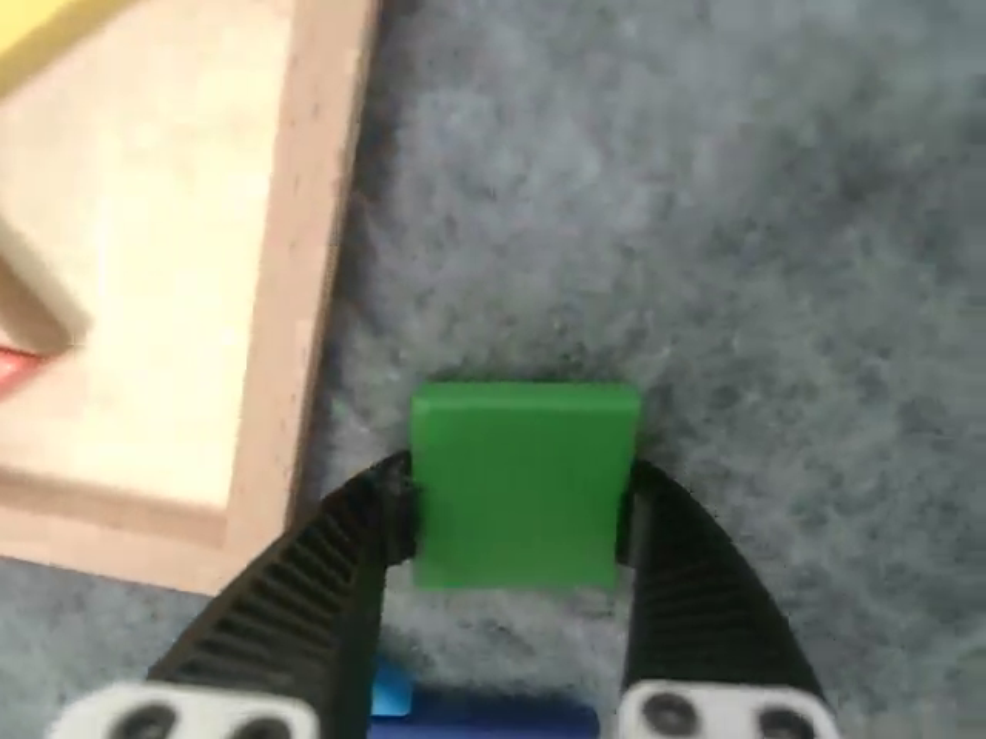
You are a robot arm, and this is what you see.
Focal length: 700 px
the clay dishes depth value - Not visible
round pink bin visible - N
